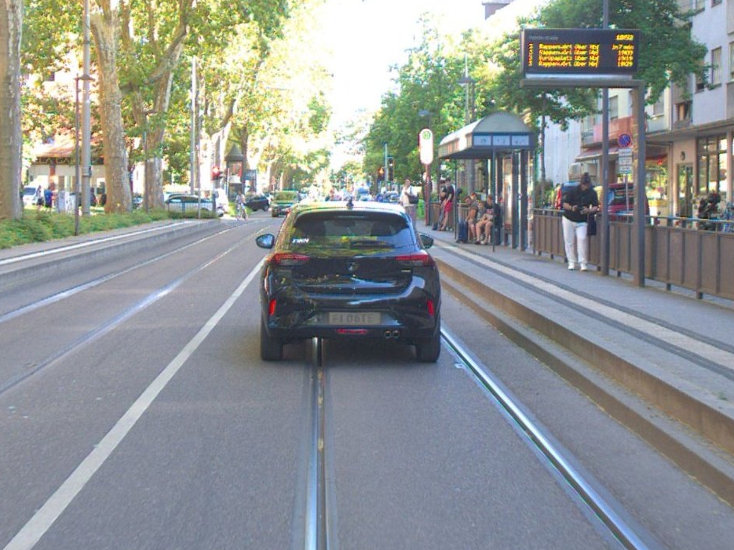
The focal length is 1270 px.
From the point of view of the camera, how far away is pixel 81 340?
13589 mm

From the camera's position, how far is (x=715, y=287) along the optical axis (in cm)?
1536

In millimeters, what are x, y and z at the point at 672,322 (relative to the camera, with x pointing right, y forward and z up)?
(2911, 12174, -431)

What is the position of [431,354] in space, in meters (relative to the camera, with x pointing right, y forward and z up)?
(0.58, 11.58, -0.68)

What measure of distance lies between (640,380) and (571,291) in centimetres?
683

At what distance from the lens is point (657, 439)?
803cm

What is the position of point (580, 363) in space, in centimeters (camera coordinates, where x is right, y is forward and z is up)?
(176, 1056, -69)

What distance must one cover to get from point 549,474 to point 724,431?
1075 millimetres

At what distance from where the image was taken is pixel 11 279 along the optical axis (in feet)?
64.4

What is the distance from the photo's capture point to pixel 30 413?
901 cm

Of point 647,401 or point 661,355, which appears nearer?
point 647,401

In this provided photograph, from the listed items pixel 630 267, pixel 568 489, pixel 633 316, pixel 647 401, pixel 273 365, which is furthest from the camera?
pixel 630 267

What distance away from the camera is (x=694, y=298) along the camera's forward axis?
15.5 metres

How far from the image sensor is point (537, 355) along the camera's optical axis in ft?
39.4

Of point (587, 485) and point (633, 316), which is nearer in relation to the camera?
point (587, 485)

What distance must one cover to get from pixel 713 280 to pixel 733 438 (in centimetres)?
857

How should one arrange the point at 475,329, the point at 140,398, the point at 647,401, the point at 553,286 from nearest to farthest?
the point at 647,401
the point at 140,398
the point at 475,329
the point at 553,286

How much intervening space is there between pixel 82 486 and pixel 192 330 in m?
7.76

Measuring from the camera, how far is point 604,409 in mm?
9094

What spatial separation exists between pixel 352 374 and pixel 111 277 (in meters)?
13.8

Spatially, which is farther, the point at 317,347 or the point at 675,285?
the point at 675,285

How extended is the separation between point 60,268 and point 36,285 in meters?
2.92

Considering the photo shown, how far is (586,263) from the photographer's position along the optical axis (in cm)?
2160
